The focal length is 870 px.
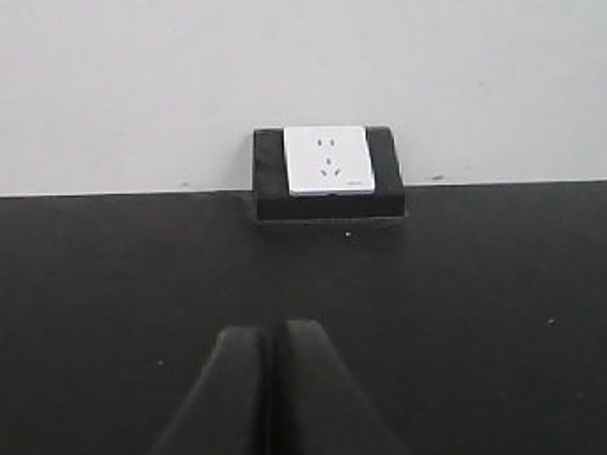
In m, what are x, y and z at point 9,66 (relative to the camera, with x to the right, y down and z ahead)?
(-0.295, -0.162, 0.861)

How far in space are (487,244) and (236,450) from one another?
0.745 meters

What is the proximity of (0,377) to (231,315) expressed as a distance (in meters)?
0.174

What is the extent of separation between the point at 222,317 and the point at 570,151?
1.567 feet

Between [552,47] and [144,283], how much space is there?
49.2 cm

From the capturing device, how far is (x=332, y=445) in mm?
86

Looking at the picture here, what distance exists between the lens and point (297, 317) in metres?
0.678

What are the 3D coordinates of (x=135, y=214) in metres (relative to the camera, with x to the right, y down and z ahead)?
(-0.168, -0.013, 0.868)

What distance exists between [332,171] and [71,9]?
304 millimetres

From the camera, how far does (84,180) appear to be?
36.05 inches

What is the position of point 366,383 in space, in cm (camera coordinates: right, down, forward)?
(4.2, 10.3, 59.4)

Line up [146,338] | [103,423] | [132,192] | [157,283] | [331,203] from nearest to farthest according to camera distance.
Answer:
[103,423], [146,338], [157,283], [331,203], [132,192]

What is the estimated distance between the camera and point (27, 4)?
2.749ft

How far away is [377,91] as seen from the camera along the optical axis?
91.1 centimetres

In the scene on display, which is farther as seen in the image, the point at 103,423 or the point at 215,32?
the point at 215,32

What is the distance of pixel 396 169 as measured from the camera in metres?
0.881

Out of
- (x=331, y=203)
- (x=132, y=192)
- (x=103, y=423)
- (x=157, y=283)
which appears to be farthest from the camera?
(x=132, y=192)

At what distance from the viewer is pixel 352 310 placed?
689 millimetres

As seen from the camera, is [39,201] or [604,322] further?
[39,201]

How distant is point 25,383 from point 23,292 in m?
0.139

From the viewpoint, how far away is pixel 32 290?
71.4 centimetres

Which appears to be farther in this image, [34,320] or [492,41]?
[492,41]

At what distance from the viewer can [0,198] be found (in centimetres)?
90.8
